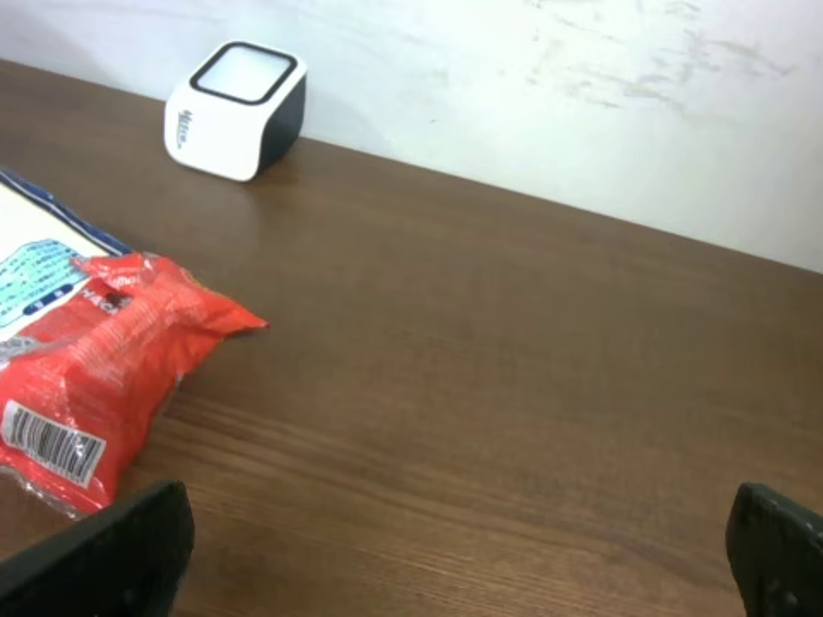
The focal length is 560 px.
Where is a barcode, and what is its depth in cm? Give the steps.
Position in the image: (64, 448)
Opposite edges: (2, 424), (95, 464)
Size in pixels = √((95 - 2)² + (464 - 424)²) = 101 px
True size ≈ 4.2 cm
Distance = focal length × true size / size in pixels = 560 × 4.2 / 101 = 23.3 cm
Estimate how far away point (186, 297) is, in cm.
27.4
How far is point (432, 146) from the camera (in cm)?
60.5
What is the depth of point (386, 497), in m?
0.277
